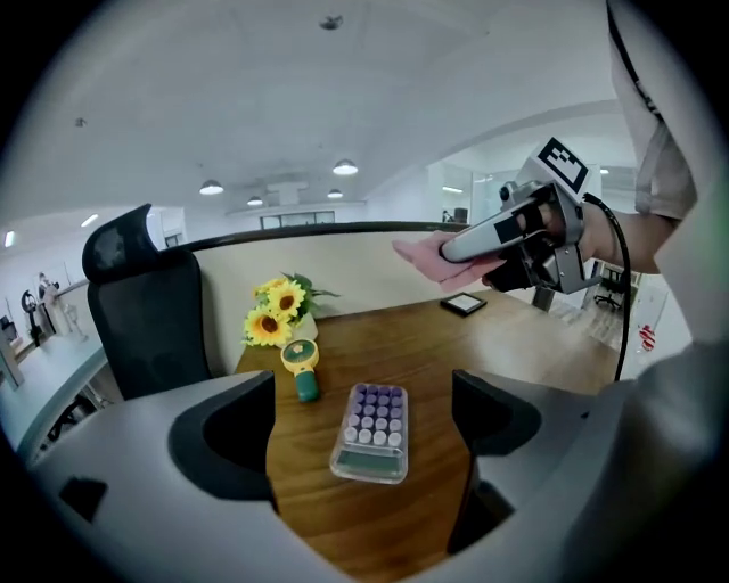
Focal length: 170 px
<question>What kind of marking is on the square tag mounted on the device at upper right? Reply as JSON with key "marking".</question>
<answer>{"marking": "black and white fiducial-style pattern"}</answer>
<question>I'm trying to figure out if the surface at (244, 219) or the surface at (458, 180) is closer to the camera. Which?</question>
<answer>The surface at (458, 180)</answer>
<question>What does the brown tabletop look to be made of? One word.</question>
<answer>Wood</answer>
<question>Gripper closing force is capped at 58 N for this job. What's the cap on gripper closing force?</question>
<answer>58 N</answer>
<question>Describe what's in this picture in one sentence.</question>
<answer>A fisheye view of an office desk with a calculator, a yellow and green handheld fan-like object, sunflowers and a small dark frame, while someone's arm with a handheld gripper device holds a pink cloth above it.</answer>
